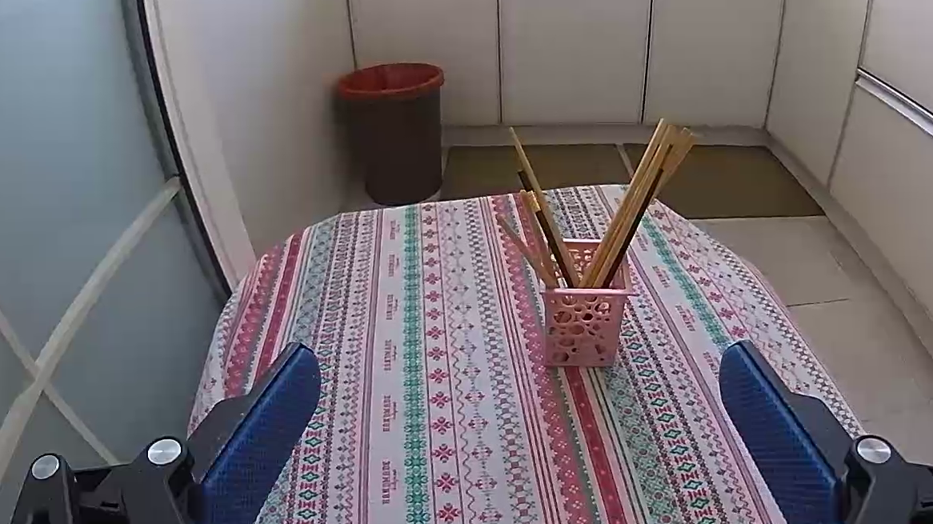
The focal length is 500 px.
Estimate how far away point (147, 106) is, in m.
0.355
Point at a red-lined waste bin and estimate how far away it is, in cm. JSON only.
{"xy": [393, 134], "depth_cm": 108.2}
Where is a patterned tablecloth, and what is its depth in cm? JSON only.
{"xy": [443, 450], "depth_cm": 37.7}
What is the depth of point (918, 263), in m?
0.732
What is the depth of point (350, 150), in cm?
123.7
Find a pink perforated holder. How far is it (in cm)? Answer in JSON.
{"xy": [587, 326], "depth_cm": 42.7}
